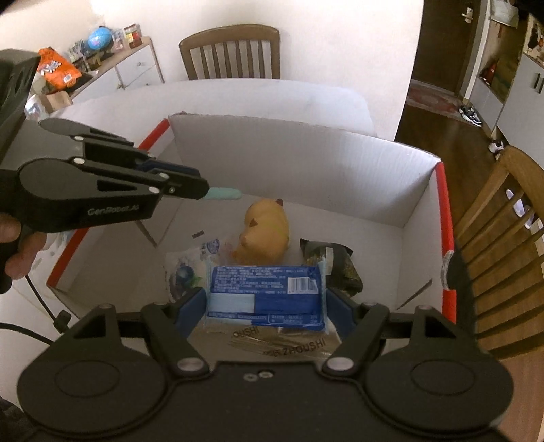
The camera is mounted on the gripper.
1. Is the white box at pixel column 299, row 159 in front of the surface at column 429, row 408, as seen from the camera? Yes or no?
no
2. what depth is the surface at column 257, row 40 at
(Unit: cm) Round it. Just the number.
89
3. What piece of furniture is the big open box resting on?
A white table
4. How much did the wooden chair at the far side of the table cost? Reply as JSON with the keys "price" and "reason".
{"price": null, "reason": "I can't tell what the chair cost from the photo."}
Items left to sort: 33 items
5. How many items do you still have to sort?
I still have 33 items to sort.
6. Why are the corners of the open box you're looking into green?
The corners of the box are red, not green.
7. Which of the two, the blue packet at pixel column 267, row 292 or the dark pouch at pixel column 335, row 263, is further from the camera?
dark pouch
